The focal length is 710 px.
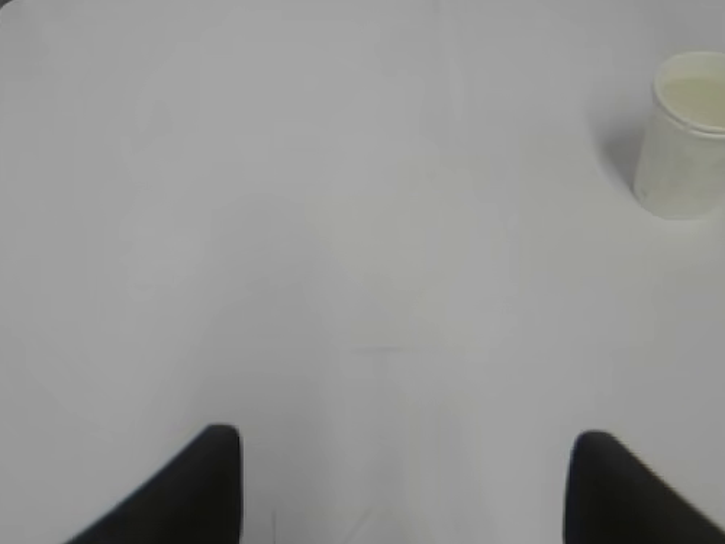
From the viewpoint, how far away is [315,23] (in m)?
0.630

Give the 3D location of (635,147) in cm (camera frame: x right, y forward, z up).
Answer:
(19.6, 50.4, 8.9)

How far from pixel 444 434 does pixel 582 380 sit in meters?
0.083

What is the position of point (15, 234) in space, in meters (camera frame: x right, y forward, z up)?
(-0.228, 0.486, 0.025)

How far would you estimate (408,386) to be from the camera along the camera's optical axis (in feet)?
1.297

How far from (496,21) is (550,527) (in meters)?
0.440

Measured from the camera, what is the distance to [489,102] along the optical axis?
548mm

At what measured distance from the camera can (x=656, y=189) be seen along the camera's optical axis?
17.87 inches

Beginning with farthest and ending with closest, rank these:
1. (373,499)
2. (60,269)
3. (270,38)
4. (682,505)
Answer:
(270,38) > (60,269) > (373,499) > (682,505)

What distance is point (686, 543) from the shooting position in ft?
0.273

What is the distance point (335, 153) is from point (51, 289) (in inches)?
8.24

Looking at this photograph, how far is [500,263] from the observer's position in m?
0.446

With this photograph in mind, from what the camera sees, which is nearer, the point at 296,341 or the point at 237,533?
the point at 237,533

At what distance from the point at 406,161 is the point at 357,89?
94 mm

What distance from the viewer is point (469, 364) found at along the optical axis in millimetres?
401

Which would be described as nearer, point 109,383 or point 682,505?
point 682,505

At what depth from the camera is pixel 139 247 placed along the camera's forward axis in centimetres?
47.4

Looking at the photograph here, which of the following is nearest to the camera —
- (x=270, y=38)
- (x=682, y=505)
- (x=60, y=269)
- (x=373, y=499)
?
(x=682, y=505)

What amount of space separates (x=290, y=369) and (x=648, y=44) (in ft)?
1.332

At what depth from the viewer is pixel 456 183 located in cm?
49.5

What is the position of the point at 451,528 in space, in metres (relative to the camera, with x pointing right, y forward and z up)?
(0.043, 0.344, -0.124)

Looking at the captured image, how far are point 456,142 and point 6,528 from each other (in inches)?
14.35

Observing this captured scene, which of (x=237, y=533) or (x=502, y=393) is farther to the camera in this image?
(x=502, y=393)
